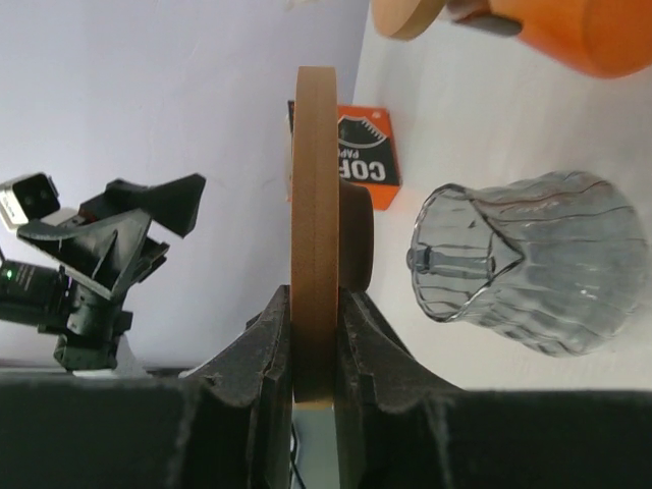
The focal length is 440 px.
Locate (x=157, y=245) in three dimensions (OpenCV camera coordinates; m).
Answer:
(-0.177, 0.000, 0.459)

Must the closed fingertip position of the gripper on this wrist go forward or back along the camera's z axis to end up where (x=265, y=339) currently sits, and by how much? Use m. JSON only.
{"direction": "back", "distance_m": 0.054}

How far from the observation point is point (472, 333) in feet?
1.201

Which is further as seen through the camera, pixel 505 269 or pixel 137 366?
pixel 137 366

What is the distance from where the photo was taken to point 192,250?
854mm

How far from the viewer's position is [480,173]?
372 mm

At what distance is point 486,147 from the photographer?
1.203 feet

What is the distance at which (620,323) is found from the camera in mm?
220

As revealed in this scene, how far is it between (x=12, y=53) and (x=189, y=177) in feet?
1.646

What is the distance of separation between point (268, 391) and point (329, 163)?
62mm

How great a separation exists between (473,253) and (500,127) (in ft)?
0.594

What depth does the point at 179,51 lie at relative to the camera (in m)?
0.738

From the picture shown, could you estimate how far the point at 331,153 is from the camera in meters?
0.111

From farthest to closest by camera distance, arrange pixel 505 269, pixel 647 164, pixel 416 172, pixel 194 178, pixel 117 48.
1. pixel 117 48
2. pixel 416 172
3. pixel 194 178
4. pixel 647 164
5. pixel 505 269

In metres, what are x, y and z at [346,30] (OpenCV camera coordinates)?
(0.037, -0.383, 0.782)

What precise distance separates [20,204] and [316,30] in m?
0.569

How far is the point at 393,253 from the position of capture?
1.754 feet

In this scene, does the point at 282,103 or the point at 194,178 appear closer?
the point at 194,178

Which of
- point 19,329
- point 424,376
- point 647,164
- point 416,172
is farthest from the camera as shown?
point 19,329

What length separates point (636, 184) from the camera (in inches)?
9.20

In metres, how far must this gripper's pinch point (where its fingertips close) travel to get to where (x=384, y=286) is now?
0.414

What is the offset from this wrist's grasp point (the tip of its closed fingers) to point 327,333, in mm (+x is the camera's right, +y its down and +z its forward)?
(4, 5, -40)

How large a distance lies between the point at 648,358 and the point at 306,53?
2.348 feet

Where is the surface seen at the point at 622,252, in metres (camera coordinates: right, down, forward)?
(0.146, 0.004, 0.216)

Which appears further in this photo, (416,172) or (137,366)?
(137,366)

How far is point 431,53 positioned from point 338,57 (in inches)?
13.82

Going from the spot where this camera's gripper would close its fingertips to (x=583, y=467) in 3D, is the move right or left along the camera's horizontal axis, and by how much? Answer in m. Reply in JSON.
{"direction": "right", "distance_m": 0.021}
